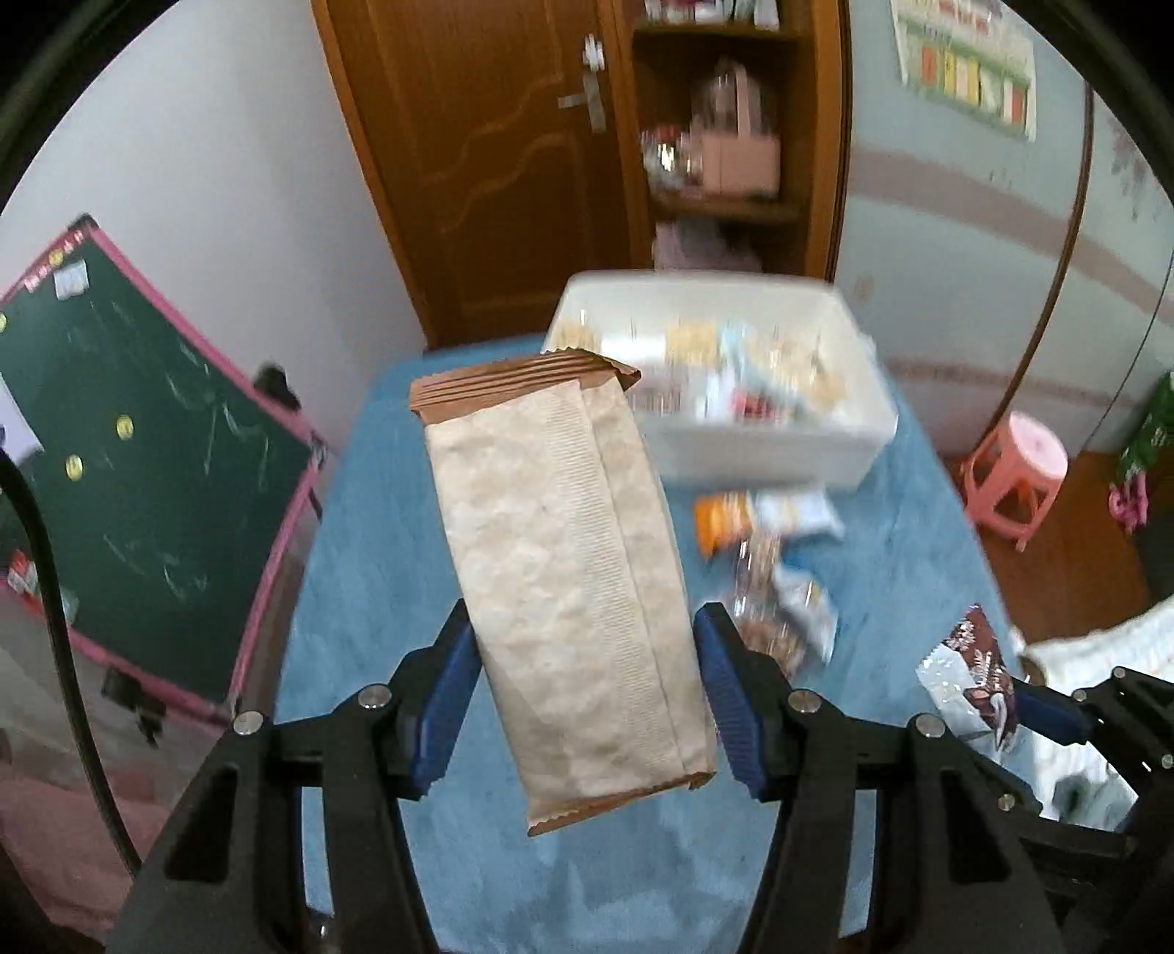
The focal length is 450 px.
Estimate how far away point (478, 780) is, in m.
0.260
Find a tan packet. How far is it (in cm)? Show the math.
Pixel: (566, 588)
Opposite edges: (468, 610), (678, 552)
Size in pixels = √((678 - 468)² + (610 - 552)²) = 218 px
True size ≈ 5.3 cm
Depth = focal length · true size / size in pixels = 450 · 5.3 / 218 = 10.9 cm
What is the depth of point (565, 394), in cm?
10.8
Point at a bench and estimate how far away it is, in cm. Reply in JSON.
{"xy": [382, 514], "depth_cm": 41.5}
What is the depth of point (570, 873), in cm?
21.4
